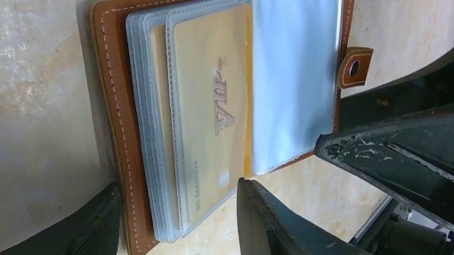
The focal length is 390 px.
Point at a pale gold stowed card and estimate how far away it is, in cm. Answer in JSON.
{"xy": [209, 39], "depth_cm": 15.0}
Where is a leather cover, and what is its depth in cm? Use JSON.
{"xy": [109, 11], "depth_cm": 12.5}
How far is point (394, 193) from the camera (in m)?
0.207
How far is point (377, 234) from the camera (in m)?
0.449
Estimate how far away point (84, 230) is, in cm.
9.9
